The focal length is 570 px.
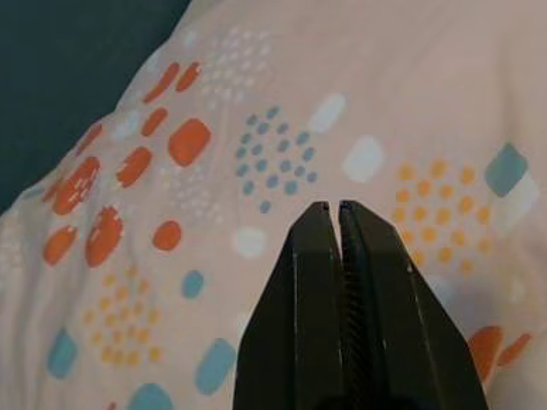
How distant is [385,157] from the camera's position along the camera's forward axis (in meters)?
0.29

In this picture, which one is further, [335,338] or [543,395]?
[543,395]

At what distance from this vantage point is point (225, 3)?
40.7 centimetres

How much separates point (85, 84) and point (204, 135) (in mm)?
343

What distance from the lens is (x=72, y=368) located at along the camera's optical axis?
33.7 centimetres

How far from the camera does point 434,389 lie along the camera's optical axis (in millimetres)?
70

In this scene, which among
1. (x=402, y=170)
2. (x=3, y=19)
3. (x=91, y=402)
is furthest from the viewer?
(x=3, y=19)

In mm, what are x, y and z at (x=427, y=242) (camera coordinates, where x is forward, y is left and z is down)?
(286, -77, 18)

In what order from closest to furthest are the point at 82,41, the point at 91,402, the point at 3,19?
the point at 91,402, the point at 3,19, the point at 82,41

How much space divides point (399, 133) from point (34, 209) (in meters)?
0.28

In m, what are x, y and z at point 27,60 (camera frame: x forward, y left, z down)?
(0.578, 0.252, -0.148)

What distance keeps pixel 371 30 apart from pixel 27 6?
40.7 cm

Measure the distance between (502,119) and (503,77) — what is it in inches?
0.85

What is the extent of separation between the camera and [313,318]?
0.257ft

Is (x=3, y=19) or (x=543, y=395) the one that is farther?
(x=3, y=19)

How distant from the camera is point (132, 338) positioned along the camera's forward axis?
0.32m

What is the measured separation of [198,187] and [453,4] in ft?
0.57

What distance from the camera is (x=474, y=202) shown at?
0.925 feet

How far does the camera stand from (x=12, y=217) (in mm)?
443

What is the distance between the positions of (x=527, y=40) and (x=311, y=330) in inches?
10.12

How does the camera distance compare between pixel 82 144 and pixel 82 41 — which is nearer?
pixel 82 144

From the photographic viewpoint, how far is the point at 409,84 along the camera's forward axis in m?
0.29

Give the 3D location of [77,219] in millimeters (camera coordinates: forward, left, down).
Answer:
(380, 129, 9)
